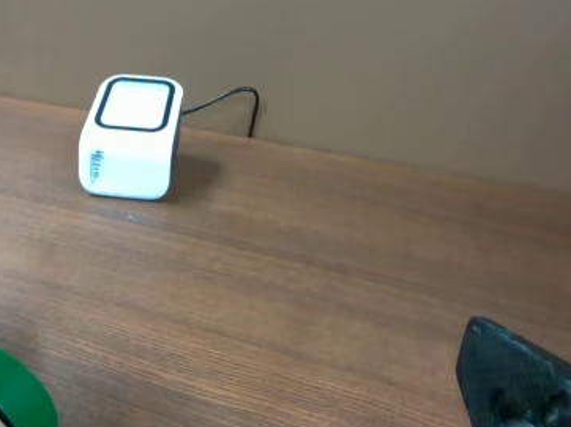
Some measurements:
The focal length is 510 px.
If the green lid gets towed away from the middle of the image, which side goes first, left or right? left
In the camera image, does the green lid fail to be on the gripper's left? no
